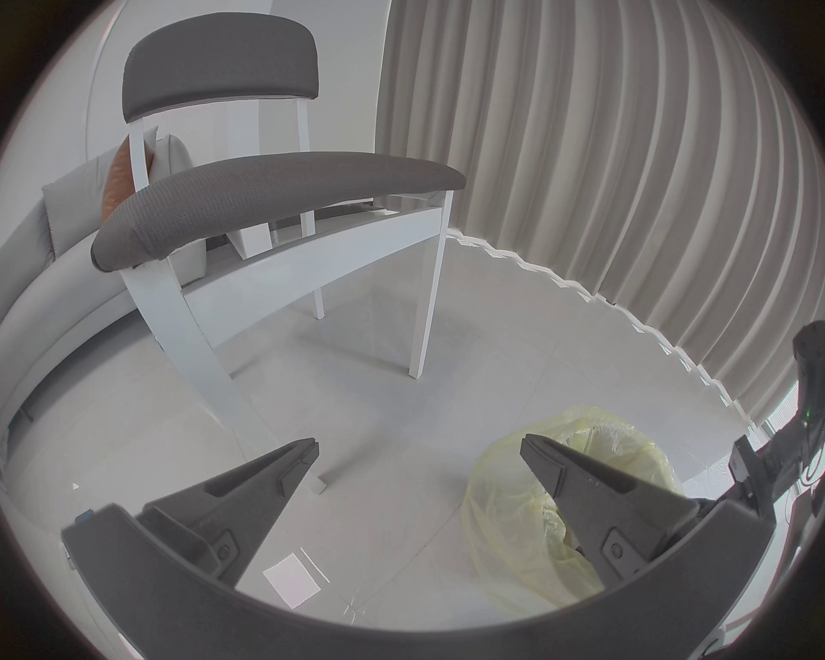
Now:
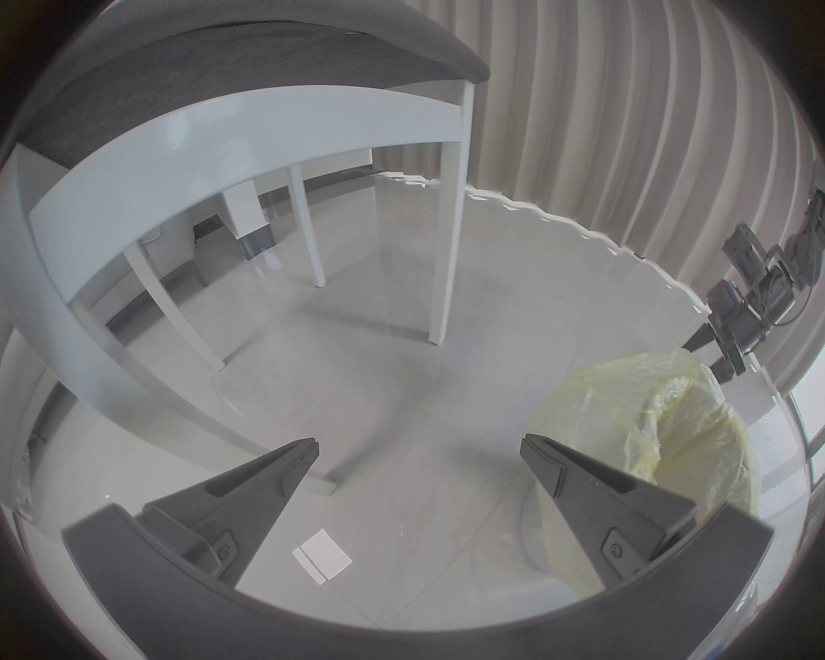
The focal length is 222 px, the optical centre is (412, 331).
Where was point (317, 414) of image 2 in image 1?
[311, 429]
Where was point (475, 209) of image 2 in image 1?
[461, 254]
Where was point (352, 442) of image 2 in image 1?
[340, 454]
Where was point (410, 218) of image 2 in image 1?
[402, 261]
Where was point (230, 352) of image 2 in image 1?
[234, 369]
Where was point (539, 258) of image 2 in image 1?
[513, 305]
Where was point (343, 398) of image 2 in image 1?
[334, 418]
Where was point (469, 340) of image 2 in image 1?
[443, 376]
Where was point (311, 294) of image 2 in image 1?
[311, 324]
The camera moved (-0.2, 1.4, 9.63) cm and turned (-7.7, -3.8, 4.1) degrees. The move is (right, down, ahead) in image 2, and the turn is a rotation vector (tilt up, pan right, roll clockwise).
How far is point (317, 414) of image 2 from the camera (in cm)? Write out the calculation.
In image 1: (311, 429)
Lens distortion: too large to triangulate
Estimated depth ≈ 35.6 cm
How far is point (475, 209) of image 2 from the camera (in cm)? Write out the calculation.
In image 1: (461, 254)
Lens distortion: too large to triangulate
Estimated depth ≈ 103.6 cm
